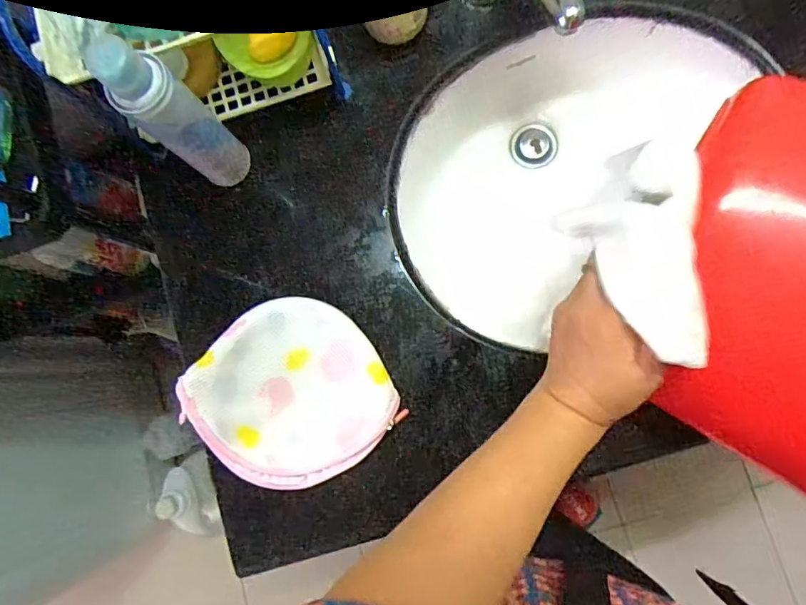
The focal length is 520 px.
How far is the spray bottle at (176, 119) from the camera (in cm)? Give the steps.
Edge pixels: (90, 40), (240, 182)
Physical span ≈ 18.4 cm
Apparent span = sqrt((240 - 90)^2 + (182 - 40)^2) = 207 px
Distance = focal length * physical span / apparent span = 520 * 18.4 / 207 = 46.2 cm
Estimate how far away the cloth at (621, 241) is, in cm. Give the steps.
Edge pixels: (651, 141), (665, 363)
Physical span ≈ 13.7 cm
Apparent span = sqrt((665 - 651)^2 + (363 - 141)^2) = 222 px
Distance = focal length * physical span / apparent span = 520 * 13.7 / 222 = 32.1 cm
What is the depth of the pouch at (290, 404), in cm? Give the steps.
Edge pixels: (224, 465), (360, 329)
Physical span ≈ 18.5 cm
Apparent span = sqrt((360 - 224)^2 + (465 - 329)^2) = 192 px
Distance = focal length * physical span / apparent span = 520 * 18.5 / 192 = 50.1 cm
